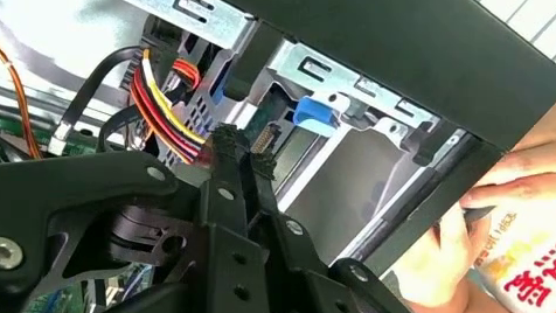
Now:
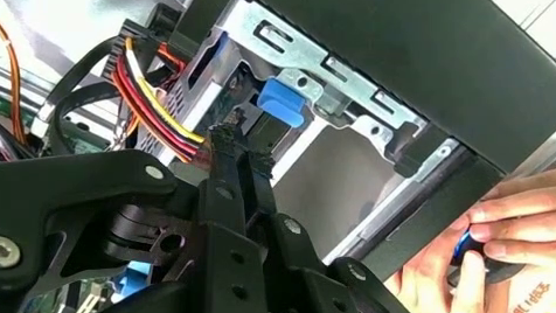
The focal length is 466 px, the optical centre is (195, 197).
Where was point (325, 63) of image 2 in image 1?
[357, 84]
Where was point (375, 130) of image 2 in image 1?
[393, 128]
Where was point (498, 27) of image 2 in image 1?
[502, 38]
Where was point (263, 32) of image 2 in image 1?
[306, 66]
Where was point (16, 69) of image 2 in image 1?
[21, 88]
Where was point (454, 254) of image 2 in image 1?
hidden
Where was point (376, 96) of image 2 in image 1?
[399, 104]
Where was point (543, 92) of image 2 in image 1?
[537, 84]
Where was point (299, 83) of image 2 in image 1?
[330, 99]
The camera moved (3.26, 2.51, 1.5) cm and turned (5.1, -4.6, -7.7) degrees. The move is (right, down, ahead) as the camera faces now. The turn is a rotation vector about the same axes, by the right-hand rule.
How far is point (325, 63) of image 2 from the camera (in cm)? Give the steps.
Match in image 1: (357, 84)
Lens distortion: small
Without the rotation = (357, 84) rotated by (-5.1, 4.6, 7.7) degrees = (409, 150)
Shift in y = 150 - 63 = 87 px
Pixels from centre = 150 - 197 = -47 px
Depth = (focal length * move down - pixels from centre * move ahead) / shift = (466 * 2.51 - (-47) * 1.5) / 87 = (1169.66 - (-70.5)) / 87 = 1240.16 / 87 = 14.3 cm
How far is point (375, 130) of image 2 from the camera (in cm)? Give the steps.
Match in image 1: (393, 128)
Lens distortion: small
Without the rotation = (393, 128) rotated by (-5.1, 4.6, 7.7) degrees = (442, 198)
Shift in y = 198 - 130 = 68 px
Pixels from centre = 198 - 197 = 1 px
Depth = (focal length * move down - pixels from centre * move ahead) / shift = (466 * 2.51 - 1 * 1.5) / 68 = (1169.66 - 1.5) / 68 = 1168.16 / 68 = 17.2 cm
